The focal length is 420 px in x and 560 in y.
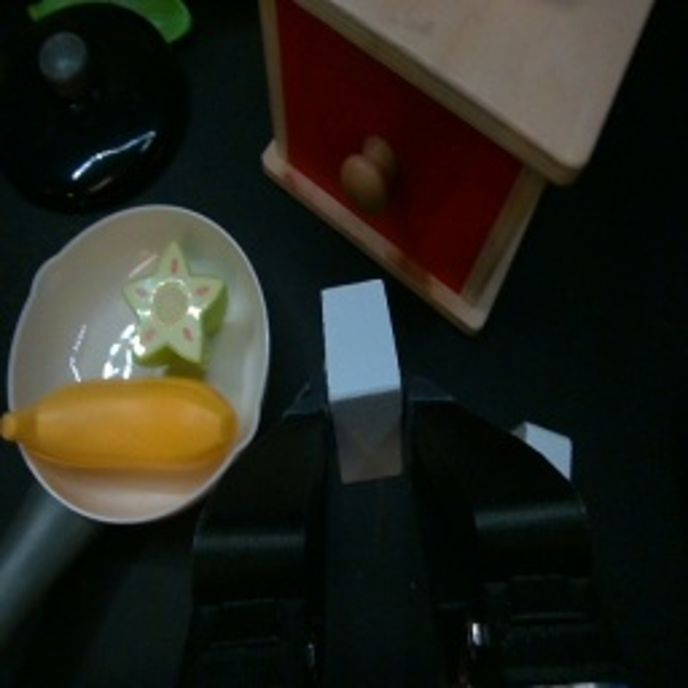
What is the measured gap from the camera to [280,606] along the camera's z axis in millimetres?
71

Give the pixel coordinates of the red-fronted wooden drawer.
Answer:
(455, 149)

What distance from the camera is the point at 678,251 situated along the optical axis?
10.24 inches

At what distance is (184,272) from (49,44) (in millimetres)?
155

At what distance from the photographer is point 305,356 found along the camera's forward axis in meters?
0.24

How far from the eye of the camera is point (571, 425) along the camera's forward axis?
230mm

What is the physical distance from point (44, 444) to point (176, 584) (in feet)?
0.26

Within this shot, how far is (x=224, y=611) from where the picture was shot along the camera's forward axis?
7.0 centimetres

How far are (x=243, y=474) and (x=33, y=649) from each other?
0.20 meters

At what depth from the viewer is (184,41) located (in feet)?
1.03

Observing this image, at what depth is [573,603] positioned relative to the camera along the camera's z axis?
0.07m

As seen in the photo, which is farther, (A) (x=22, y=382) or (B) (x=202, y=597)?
(A) (x=22, y=382)

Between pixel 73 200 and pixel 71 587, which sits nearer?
pixel 71 587

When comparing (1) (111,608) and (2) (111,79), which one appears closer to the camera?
(1) (111,608)

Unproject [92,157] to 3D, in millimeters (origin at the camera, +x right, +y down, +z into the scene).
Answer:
(-158, -89, 264)

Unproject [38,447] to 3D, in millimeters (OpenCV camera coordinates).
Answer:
(-130, 33, 178)

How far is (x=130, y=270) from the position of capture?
0.24m

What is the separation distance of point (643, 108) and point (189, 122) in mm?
318
